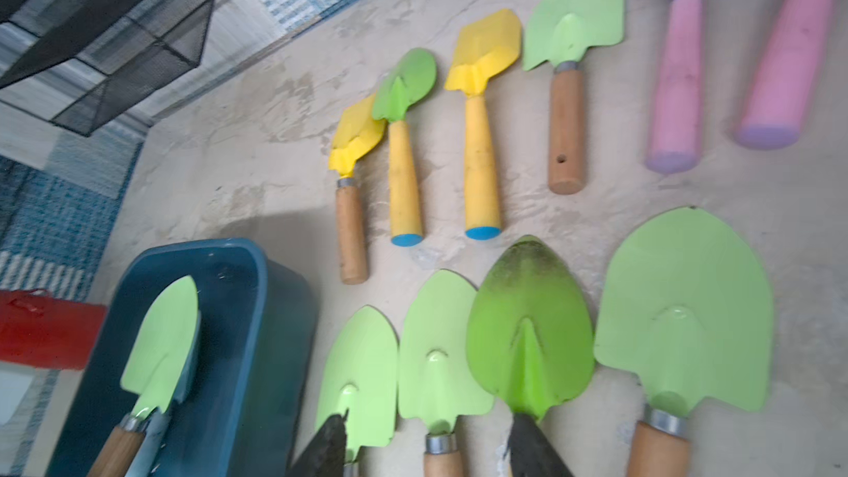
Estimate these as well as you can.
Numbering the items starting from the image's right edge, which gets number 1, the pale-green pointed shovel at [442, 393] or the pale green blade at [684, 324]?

The pale green blade

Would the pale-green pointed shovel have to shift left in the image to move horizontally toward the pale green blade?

No

